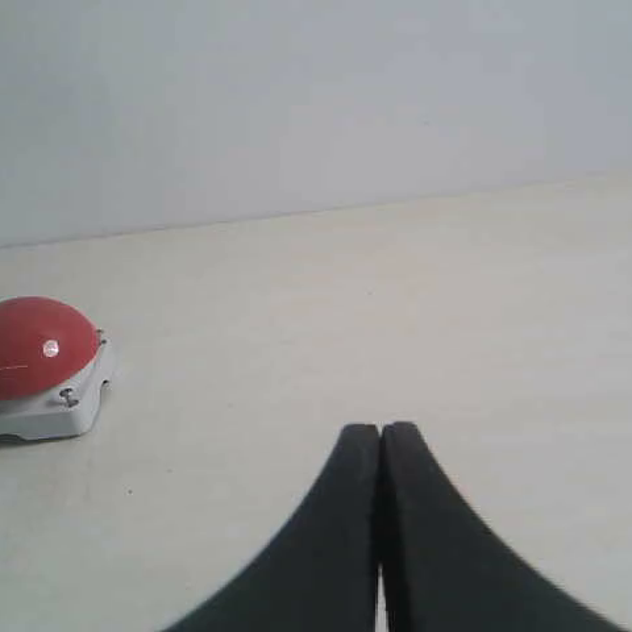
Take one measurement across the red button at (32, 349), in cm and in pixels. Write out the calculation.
Actual size ≈ 9.5 cm
Edge pixels: (32, 296), (32, 441)
Size in the image = 441 − 296 = 145 px
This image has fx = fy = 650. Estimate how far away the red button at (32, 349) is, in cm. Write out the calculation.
Depth = focal length × actual size / size in the image = 650 × 9.5 / 145 = 42.6 cm
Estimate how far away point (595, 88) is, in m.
0.64
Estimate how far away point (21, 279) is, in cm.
61.8
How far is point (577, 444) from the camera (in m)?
0.37
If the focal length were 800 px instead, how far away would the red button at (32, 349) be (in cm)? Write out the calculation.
Depth = focal length × actual size / size in the image = 800 × 9.5 / 145 = 52.4 cm
